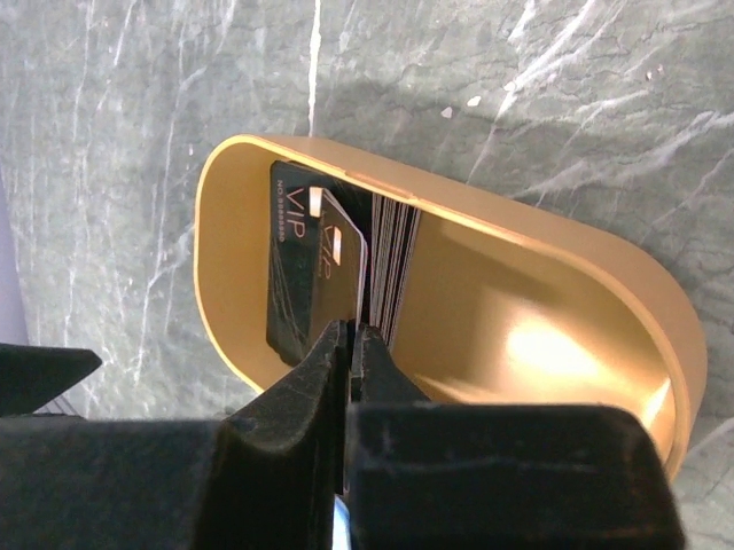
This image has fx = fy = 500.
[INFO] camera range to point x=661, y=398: 14.2 centimetres
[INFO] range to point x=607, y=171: 14.2 centimetres
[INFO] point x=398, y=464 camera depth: 3.2 centimetres
